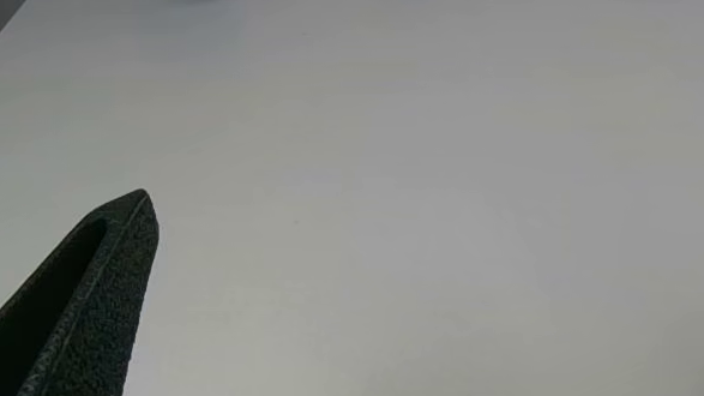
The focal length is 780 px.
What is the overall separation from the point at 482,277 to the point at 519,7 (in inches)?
8.45

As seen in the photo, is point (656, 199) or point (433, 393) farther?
point (656, 199)

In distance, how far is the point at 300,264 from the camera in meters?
0.308

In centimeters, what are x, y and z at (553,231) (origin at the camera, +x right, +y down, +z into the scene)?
(7.9, 1.3, 29.8)

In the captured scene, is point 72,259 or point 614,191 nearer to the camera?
point 72,259

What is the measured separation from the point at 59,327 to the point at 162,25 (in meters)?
0.429

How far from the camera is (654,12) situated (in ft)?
1.354

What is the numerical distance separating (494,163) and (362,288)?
88 millimetres

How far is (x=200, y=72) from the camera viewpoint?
1.447 feet

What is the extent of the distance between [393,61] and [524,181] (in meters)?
0.125

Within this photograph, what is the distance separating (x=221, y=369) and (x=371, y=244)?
0.077 meters

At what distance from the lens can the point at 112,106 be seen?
43.0cm

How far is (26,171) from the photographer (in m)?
0.393

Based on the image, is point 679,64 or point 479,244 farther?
point 679,64

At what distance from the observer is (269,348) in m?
0.278

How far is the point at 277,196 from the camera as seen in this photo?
34.4cm

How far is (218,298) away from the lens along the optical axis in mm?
302

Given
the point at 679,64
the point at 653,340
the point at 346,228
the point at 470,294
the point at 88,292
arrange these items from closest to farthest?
the point at 88,292 → the point at 653,340 → the point at 470,294 → the point at 346,228 → the point at 679,64

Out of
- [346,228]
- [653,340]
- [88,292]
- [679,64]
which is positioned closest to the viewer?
[88,292]

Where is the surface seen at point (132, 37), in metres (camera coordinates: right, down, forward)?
(-0.133, -0.098, 0.491)

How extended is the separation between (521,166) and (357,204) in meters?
0.072

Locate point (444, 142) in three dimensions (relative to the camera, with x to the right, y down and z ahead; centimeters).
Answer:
(4.3, -2.5, 35.3)

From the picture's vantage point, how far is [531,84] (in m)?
0.378
